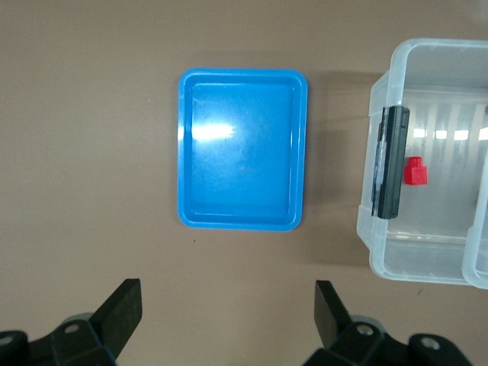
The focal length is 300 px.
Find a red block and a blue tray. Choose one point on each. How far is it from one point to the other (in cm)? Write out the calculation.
Red block: pixel (415, 171), depth ~ 58.8 cm
Blue tray: pixel (242, 117), depth ~ 63.1 cm
Offset in the image plane ~ 36.6 cm
Depth offset = 63.1 - 58.8 = 4.3 cm
Straight-line distance = sqrt(offset in the image plane**2 + depth offset**2) = sqrt(36.6**2 + 4.3**2) = 36.9 cm
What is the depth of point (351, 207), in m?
0.64
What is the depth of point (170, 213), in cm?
66.0
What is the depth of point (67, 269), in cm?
68.5
